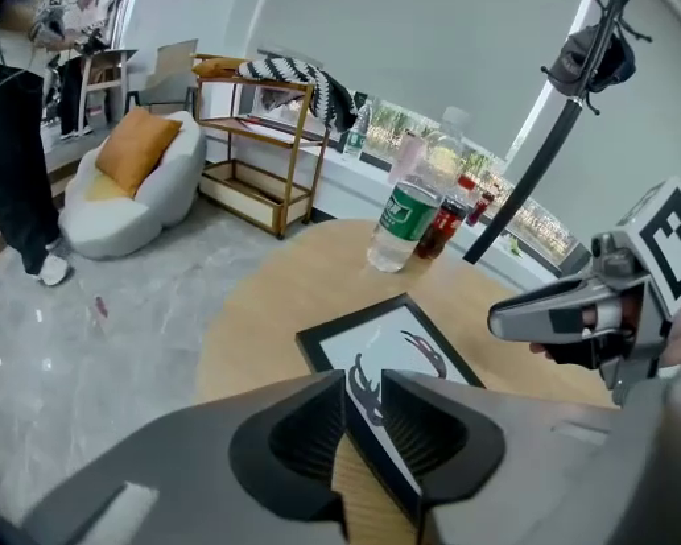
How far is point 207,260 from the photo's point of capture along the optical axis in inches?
31.03

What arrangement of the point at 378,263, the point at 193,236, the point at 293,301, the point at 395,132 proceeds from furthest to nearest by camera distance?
the point at 395,132 > the point at 193,236 > the point at 378,263 > the point at 293,301

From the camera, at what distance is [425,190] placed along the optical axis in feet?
0.684

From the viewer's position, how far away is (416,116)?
0.838 meters

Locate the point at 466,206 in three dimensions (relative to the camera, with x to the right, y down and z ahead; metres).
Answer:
(0.206, -0.112, 0.282)

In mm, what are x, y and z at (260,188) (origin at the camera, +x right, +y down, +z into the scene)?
(-526, -546, 1221)

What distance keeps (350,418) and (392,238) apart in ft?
0.688

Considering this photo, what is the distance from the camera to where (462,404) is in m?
0.058

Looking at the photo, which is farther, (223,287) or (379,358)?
(223,287)

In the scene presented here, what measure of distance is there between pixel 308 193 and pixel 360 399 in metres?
1.088

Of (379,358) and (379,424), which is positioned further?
(379,358)

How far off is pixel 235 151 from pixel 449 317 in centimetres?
151.4

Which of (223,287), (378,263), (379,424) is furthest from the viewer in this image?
(223,287)

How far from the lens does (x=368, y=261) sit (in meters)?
0.302

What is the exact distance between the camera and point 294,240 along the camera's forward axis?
11.54 inches

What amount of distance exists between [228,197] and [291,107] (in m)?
0.837

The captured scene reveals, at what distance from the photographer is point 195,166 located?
0.784 metres

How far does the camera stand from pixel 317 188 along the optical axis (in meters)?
1.067

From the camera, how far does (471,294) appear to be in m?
0.316

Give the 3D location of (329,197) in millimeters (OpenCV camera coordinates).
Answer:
(-67, -417, 1072)

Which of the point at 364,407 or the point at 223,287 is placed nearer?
the point at 364,407

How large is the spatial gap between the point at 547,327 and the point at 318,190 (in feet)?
3.704

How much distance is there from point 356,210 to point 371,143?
1.579 ft
